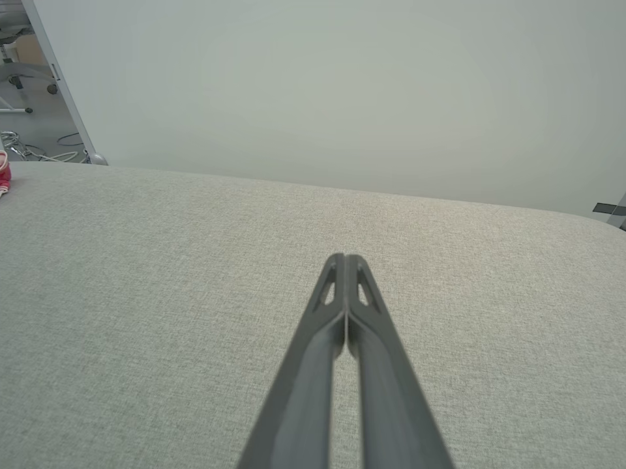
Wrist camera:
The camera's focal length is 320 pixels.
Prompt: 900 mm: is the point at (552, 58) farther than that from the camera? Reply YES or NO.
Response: NO

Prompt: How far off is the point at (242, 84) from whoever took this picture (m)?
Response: 0.62

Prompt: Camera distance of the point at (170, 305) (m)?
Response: 0.28

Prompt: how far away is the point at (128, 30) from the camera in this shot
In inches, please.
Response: 24

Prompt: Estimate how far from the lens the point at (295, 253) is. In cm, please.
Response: 33

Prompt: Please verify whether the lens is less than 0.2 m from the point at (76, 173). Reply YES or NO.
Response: NO

